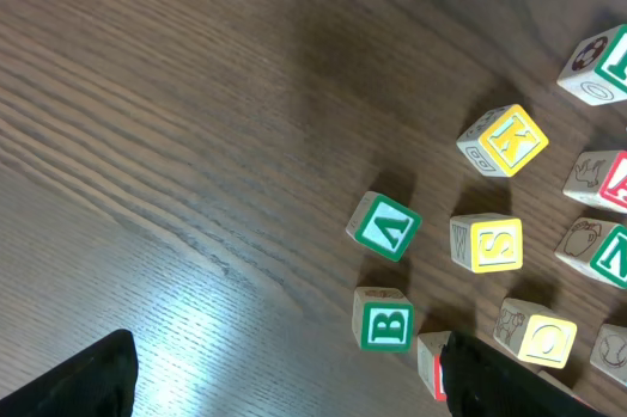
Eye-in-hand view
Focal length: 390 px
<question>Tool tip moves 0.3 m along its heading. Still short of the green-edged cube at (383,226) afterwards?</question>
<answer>no</answer>
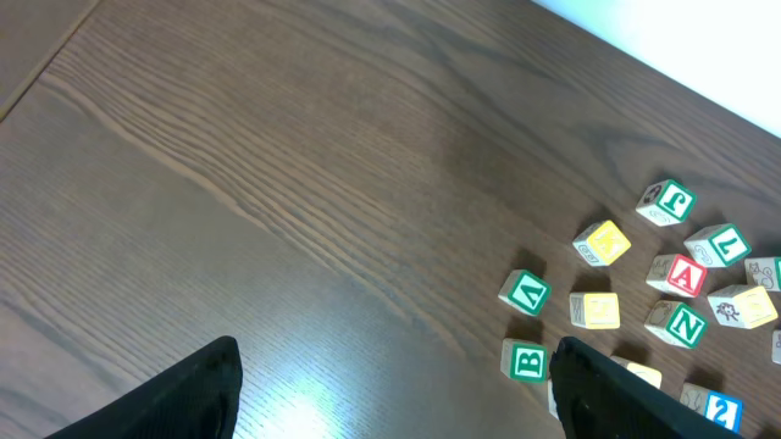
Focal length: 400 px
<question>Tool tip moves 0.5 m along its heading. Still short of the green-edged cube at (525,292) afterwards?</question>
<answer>no</answer>
